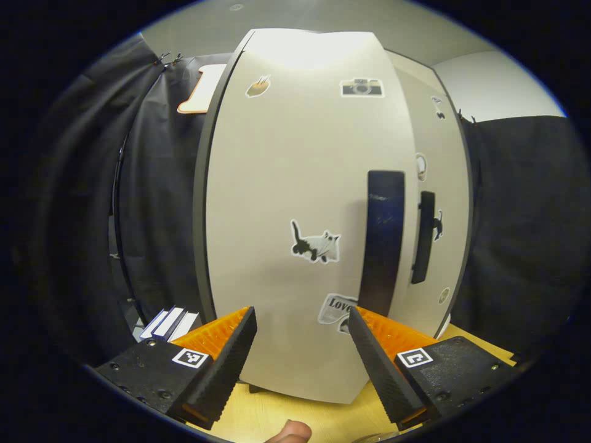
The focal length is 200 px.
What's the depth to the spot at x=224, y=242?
About 23.6 centimeters from the camera.
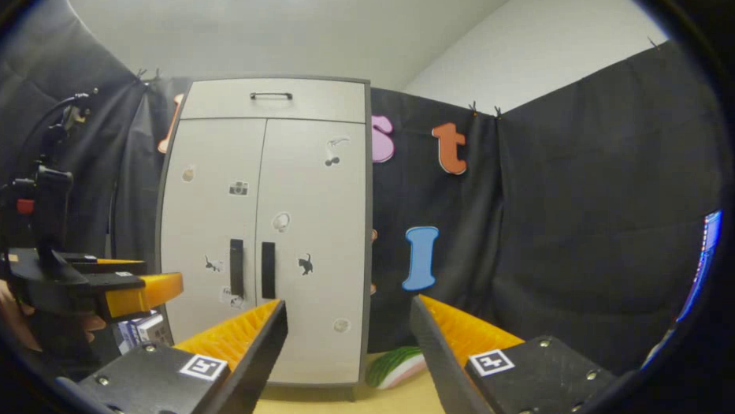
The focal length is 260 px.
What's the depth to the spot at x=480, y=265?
About 121.2 centimeters from the camera.
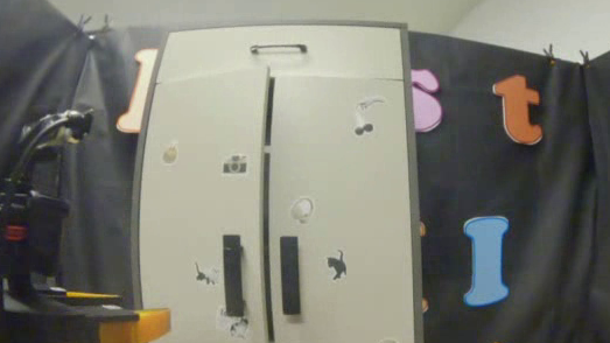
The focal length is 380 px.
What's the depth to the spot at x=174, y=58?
About 74.8 centimeters from the camera.
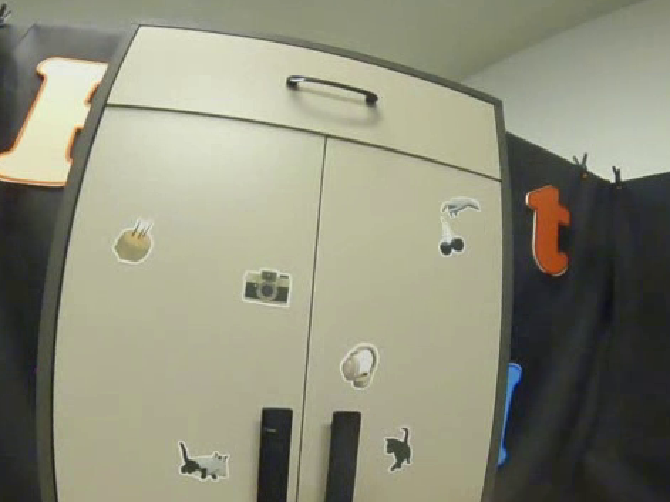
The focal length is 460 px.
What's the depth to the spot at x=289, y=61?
About 50.9 centimeters from the camera.
